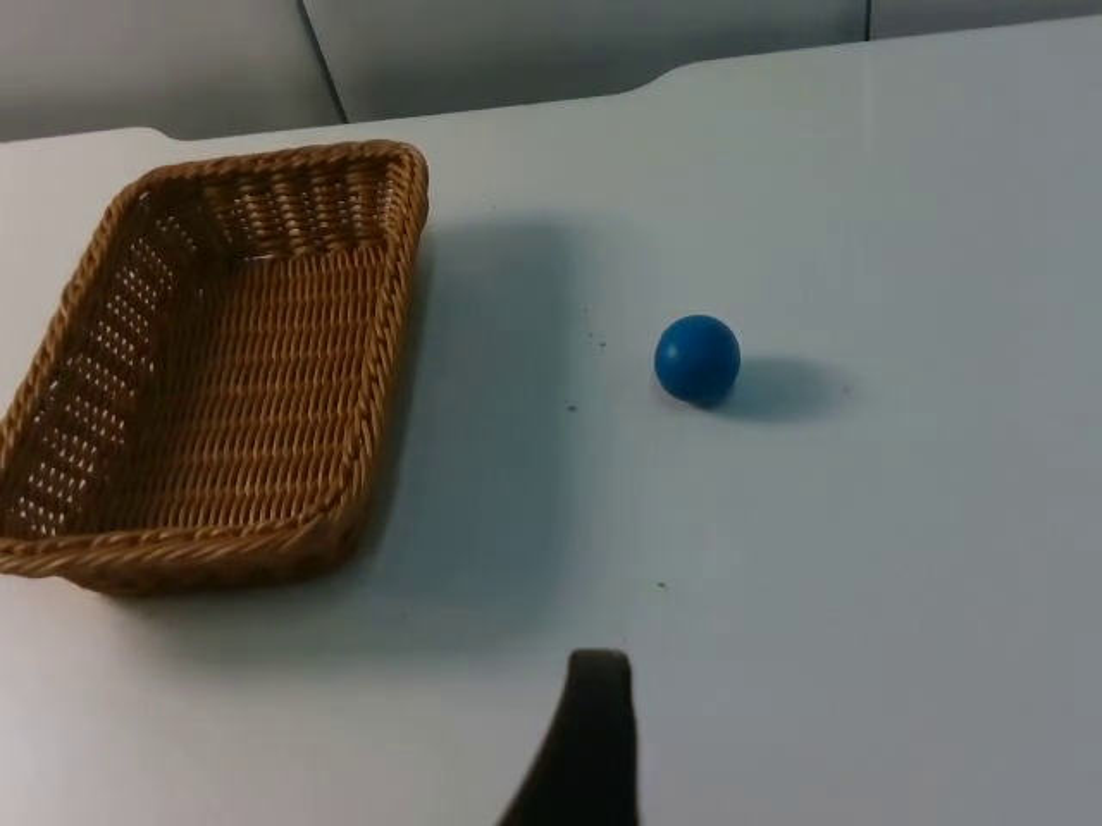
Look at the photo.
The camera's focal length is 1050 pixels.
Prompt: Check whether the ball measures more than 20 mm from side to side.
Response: Yes.

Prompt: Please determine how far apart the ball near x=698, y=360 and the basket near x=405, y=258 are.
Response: Around 174 mm.

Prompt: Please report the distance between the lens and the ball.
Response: Around 510 mm.

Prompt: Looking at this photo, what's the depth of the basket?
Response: Around 572 mm.

